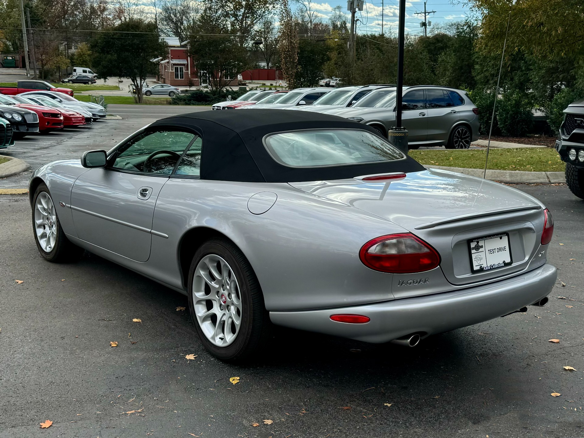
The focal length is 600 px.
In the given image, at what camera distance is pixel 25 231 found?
7.06 metres

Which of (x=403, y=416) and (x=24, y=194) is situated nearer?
(x=403, y=416)

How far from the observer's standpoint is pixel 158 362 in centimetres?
370

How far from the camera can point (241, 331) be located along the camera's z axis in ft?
11.4

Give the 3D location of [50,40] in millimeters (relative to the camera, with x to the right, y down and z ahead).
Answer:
(-28744, -21341, 71757)

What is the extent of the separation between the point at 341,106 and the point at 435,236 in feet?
45.3

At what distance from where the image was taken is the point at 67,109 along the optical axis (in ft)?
81.1

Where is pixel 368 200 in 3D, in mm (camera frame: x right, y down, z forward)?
(425, -103, 3336)

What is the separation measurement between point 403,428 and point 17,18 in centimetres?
8907

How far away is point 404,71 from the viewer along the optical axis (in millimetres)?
36842

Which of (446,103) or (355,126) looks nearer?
(355,126)

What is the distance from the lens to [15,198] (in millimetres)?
9103

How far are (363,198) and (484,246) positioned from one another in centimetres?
70

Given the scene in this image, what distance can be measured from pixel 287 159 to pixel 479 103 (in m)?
20.4

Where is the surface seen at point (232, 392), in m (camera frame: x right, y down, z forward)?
(-0.33, 0.96, 3.32)

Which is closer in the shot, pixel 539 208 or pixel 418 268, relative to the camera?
pixel 418 268

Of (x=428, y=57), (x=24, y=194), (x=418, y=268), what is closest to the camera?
(x=418, y=268)

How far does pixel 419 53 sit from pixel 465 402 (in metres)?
36.1

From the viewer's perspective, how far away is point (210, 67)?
53.9 meters

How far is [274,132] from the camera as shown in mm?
4059

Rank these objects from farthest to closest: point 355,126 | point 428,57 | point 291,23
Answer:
point 291,23
point 428,57
point 355,126

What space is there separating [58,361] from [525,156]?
12.4 m

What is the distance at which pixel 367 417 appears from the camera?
3.06 metres
